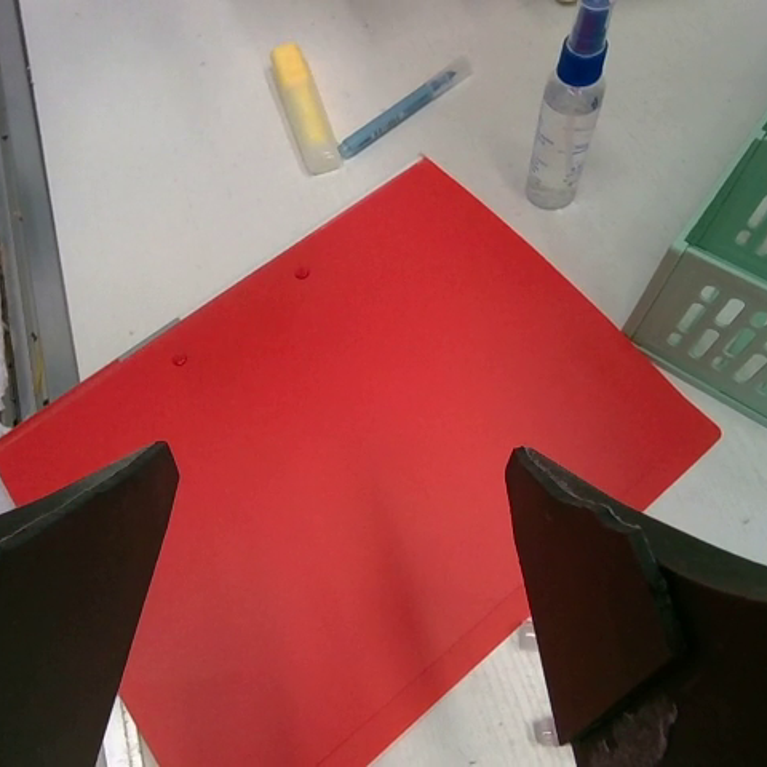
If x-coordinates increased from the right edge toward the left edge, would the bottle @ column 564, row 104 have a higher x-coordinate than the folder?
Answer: No.
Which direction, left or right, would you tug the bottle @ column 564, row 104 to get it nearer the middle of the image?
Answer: Left.
